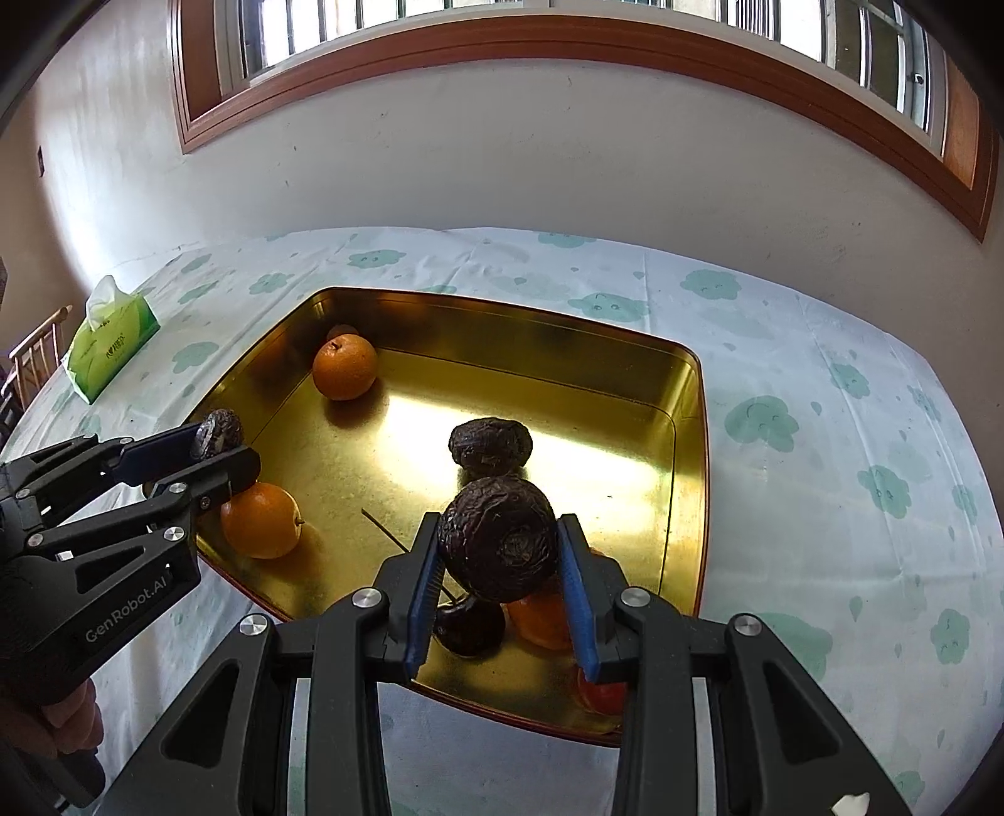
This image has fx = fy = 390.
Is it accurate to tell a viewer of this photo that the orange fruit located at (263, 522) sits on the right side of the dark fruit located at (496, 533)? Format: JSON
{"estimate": "no"}
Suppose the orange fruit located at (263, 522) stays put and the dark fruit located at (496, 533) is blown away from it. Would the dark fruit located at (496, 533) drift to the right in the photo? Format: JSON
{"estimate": "yes"}
